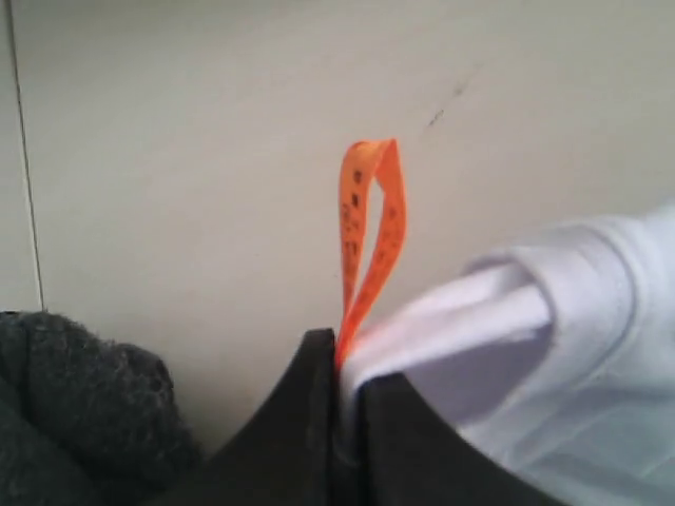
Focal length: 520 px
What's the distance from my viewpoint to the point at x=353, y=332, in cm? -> 11.1 cm
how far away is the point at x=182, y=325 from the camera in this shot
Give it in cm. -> 39.7 cm
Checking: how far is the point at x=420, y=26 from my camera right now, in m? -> 0.396 m
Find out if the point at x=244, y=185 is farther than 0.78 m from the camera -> nope
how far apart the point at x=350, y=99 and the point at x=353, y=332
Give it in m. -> 0.313 m
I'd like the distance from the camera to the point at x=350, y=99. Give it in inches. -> 15.7 in
